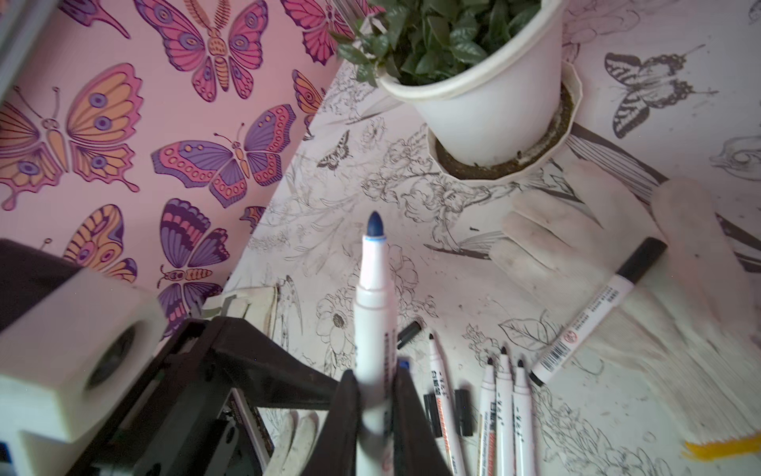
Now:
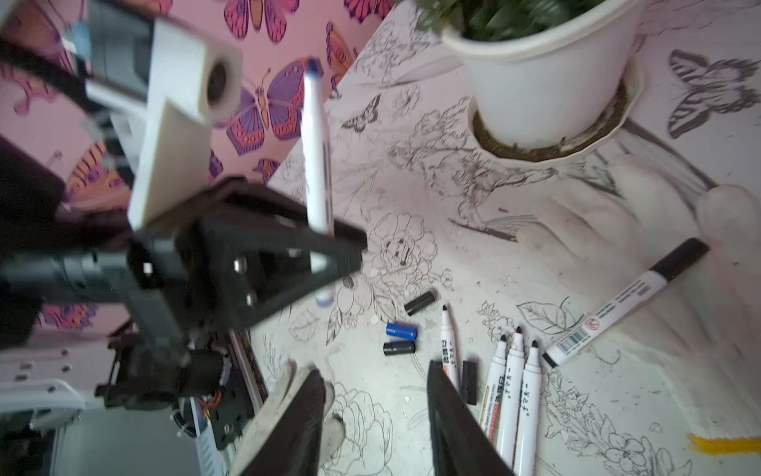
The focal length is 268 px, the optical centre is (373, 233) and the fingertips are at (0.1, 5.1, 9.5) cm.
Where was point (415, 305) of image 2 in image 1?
[403, 336]
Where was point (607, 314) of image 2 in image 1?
[583, 324]
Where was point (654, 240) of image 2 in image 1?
[616, 242]
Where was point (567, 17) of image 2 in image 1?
[486, 54]
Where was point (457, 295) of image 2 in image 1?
[442, 321]
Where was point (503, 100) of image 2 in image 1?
[452, 129]
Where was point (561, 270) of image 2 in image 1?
[535, 283]
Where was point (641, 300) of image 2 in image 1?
[612, 306]
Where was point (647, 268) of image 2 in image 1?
[614, 272]
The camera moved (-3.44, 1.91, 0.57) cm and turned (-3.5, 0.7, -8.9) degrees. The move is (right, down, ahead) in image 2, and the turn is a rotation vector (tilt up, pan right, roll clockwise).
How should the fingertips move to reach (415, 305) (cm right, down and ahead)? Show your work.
In image 1: (403, 336)
Lens distortion: small
Without the rotation = (403, 336) rotated by (3.5, -0.7, 8.9) degrees = (384, 321)
Parallax in x = 384 - 415 = -31 px
Pixels from centre = 384 - 373 = 11 px
Depth = (focal length * move right - pixels from centre * move ahead) / parallax = (268 * (-3.44) - 11 * 0.57) / (-31) = (-921.92 - 6.27) / (-31) = -928.19 / (-31) = 29.9 cm
Right of the camera ≈ 4.6 cm
Down from the camera ≈ 7.5 cm
Offset = (right, down, depth) - fingertips = (4.6, 7.5, 29.9) - (0.1, 5.1, 9.5) = (4.5, 2.4, 20.4) cm
If I closed now, would that point be between the fingertips? no
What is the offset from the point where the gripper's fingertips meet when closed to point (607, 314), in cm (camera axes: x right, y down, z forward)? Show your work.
In image 1: (583, 324)
Lens distortion: small
Without the rotation = (583, 324) rotated by (3.5, -0.7, 8.9) degrees = (558, 335)
Parallax in x = 558 - 607 = -49 px
Pixels from centre = 558 - 373 = 185 px
Depth = (focal length * move right - pixels from centre * move ahead) / parallax = (268 * (-3.44) - 185 * 0.57) / (-49) = (-921.92 - 105.45) / (-49) = -1027.37 / (-49) = 21.0 cm
Right of the camera ≈ 18.4 cm
Down from the camera ≈ 5.9 cm
Offset = (right, down, depth) - fingertips = (18.4, 5.9, 21.0) - (0.1, 5.1, 9.5) = (18.3, 0.8, 11.5) cm
If I closed now, would that point be between the fingertips? no
